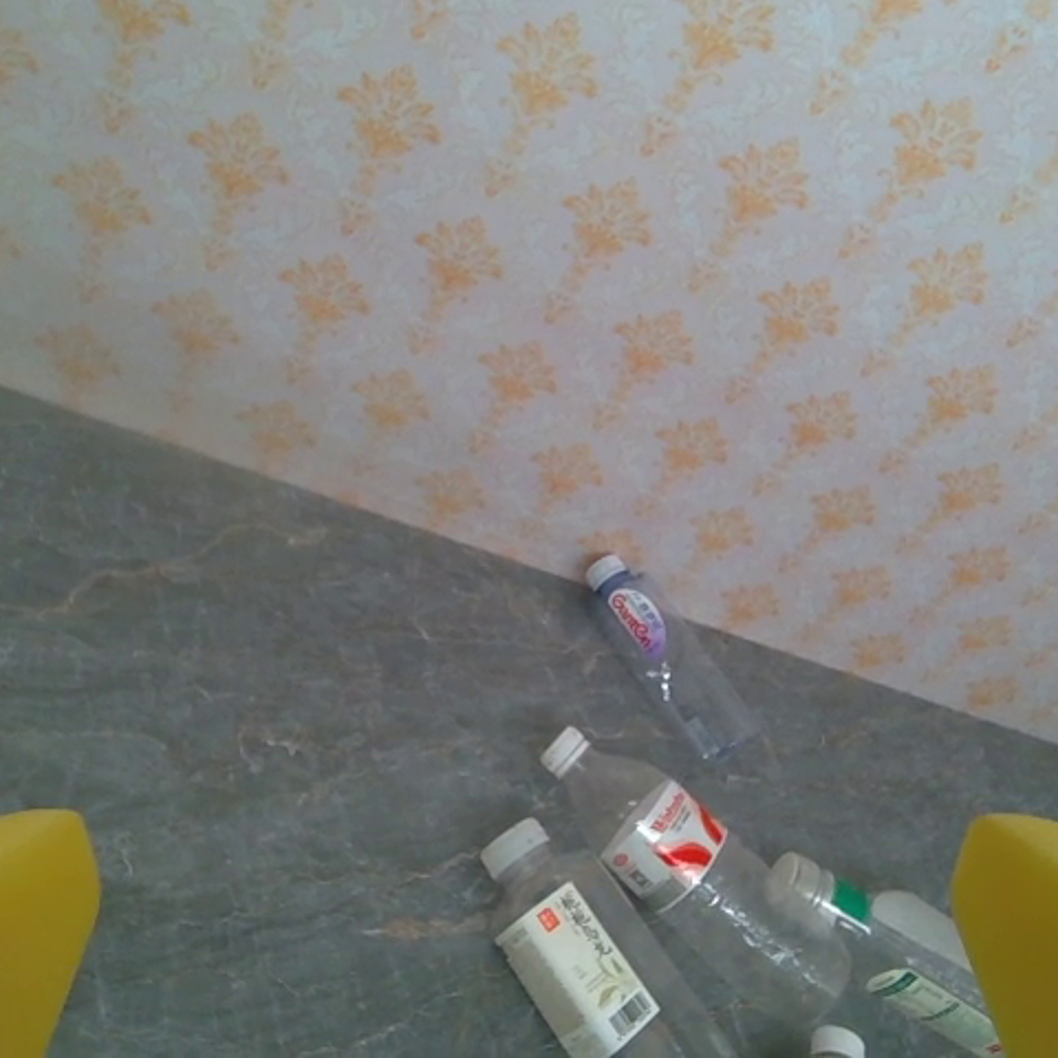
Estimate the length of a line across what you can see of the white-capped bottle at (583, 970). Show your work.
Real span ≈ 7.4 cm
Endpoints: (537, 1003), (646, 925)
Span in pixels = √((646 − 537)² + (1003 − 925)²) = 134 px
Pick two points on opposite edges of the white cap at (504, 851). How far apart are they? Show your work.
Real span ≈ 3.8 cm
Endpoints: (485, 865), (539, 827)
Span in pixels = √((539 − 485)² + (865 − 827)²) = 66 px
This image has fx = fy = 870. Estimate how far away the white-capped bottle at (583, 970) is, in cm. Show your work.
Depth = focal length × real span ÷ span in pixels = 870 × 7.4 ÷ 134 = 48.0 cm
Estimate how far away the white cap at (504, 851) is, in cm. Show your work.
Depth = focal length × real span ÷ span in pixels = 870 × 3.8 ÷ 66 = 50.1 cm
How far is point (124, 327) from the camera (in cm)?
59.1
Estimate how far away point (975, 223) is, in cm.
52.1
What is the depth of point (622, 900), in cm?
49.9
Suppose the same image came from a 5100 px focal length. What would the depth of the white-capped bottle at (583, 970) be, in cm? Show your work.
Depth = focal length × real span ÷ span in pixels = 5100 × 7.4 ÷ 134 = 281.6 cm
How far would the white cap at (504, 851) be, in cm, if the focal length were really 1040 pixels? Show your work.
Depth = focal length × real span ÷ span in pixels = 1040 × 3.8 ÷ 66 = 59.9 cm
